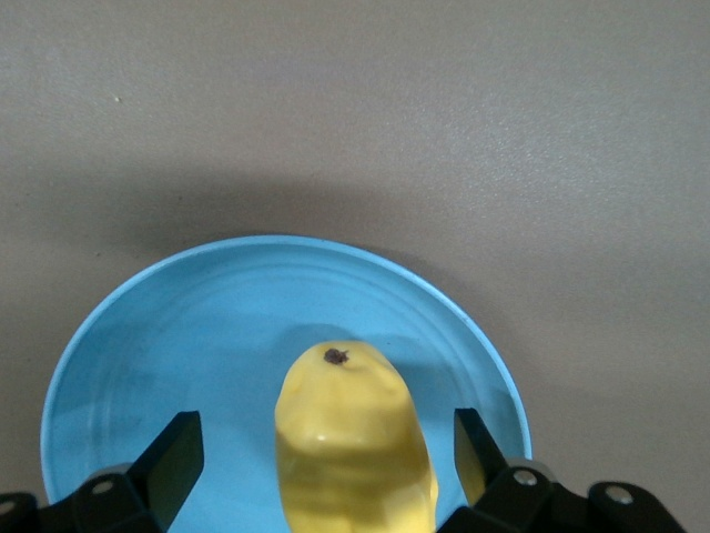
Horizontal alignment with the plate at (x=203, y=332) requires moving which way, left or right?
Left!
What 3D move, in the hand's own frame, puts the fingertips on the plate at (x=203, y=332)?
2.1 inches left / 1.2 inches up / 0.7 inches forward
